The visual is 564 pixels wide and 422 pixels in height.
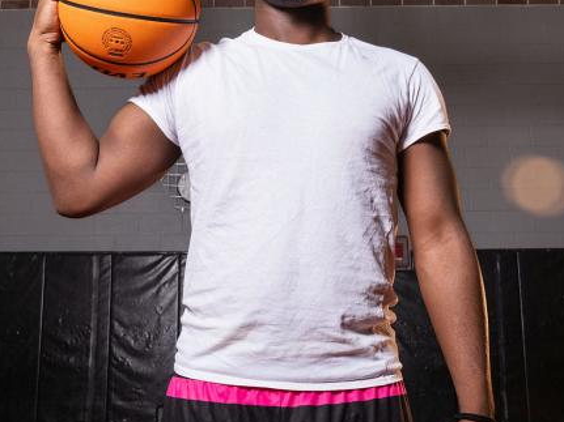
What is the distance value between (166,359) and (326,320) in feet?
12.3

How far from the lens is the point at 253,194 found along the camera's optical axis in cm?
133

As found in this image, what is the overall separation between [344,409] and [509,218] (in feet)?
12.9

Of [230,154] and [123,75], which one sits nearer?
[230,154]

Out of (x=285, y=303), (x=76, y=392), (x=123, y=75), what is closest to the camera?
(x=285, y=303)

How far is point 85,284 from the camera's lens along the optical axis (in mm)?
4979

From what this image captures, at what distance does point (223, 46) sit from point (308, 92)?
0.80ft

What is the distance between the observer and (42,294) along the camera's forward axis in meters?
4.95

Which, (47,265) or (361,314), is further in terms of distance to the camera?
(47,265)

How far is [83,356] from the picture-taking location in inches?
193

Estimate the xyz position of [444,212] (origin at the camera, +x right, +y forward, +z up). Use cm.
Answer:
(30, 145, 0)

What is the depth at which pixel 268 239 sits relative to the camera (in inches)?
51.4

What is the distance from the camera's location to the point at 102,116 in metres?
5.15

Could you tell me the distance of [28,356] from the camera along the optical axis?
16.1 ft

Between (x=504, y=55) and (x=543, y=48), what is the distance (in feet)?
0.88

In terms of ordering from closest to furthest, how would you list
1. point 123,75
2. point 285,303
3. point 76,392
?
point 285,303 < point 123,75 < point 76,392

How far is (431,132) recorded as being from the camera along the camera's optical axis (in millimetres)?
1461

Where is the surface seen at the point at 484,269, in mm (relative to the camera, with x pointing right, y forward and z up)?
(1274, 4936, -364)

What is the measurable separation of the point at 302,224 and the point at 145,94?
43cm

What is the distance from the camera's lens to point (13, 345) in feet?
16.1

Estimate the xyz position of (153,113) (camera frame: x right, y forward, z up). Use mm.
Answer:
(-240, 1468, 185)

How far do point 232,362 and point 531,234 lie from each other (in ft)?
13.2

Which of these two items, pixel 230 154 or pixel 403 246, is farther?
pixel 403 246
